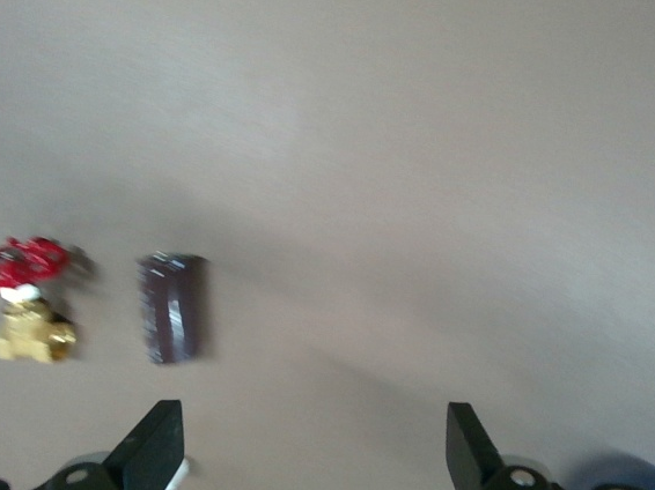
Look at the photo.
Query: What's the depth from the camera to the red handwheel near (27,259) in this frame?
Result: 25.4 centimetres
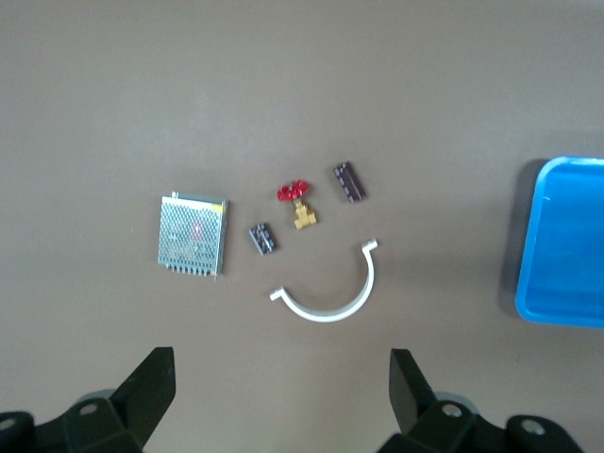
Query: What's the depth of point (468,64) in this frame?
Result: 55.6 centimetres
